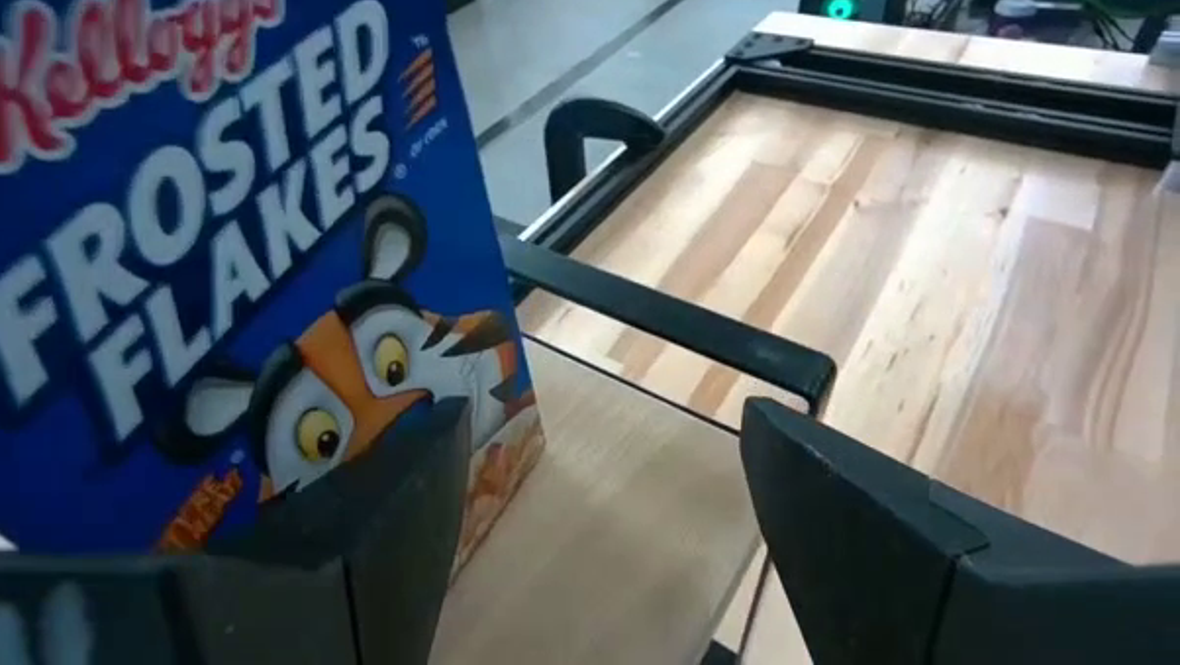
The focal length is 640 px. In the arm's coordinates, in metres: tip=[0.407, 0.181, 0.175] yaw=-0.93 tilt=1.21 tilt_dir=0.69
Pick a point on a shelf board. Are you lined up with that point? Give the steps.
Shelf board: pixel (610, 448)
Where the gripper would land if it went straight down: (626, 531)
Offset right in the picture ≈ -0.002 m
Offset up in the picture ≈ 0.020 m
Picture right, in the arm's axes = (cos(yaw), sin(yaw)) = (cos(-0.93), sin(-0.93)) = (0.598, -0.802)
Picture up, in the arm's axes = (-sin(yaw), cos(yaw)) = (0.802, 0.598)
Move = offset right · picture right + offset up · picture up = -0.002 · (0.598, -0.802) + 0.020 · (0.802, 0.598) = (0.015, 0.014) m
Goal = tip + move = (0.407, 0.181) + (0.015, 0.014) = (0.422, 0.195) m
Distance to move = √(0.015² + 0.014²) = 0.021 m
Lined up (within 0.02 m)? 0.021 ≥ 0.02, so no
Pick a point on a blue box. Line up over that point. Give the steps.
Blue box: pixel (220, 254)
Where the gripper would land if it went straight down: (626, 531)
Offset right in the picture ≈ -0.038 m
Offset up in the picture ≈ -0.017 m (as if seen from straight overhead; perspective puts the point's pixel above the landing spot)
Picture right, in the arm's axes = (cos(yaw), sin(yaw)) = (cos(-0.93), sin(-0.93)) = (0.598, -0.802)
Picture up, in the arm's axes = (-sin(yaw), cos(yaw)) = (0.802, 0.598)
Move = offset right · picture right + offset up · picture up = -0.038 · (0.598, -0.802) + (-0.017) · (0.802, 0.598) = (-0.036, 0.020) m
Goal = tip + move = (0.407, 0.181) + (-0.036, 0.020) = (0.371, 0.201) m
Distance to move = √((-0.036)² + 0.020²) = 0.041 m
Lined up before moving (within 0.02 m)? 0.041 ≥ 0.02, so no
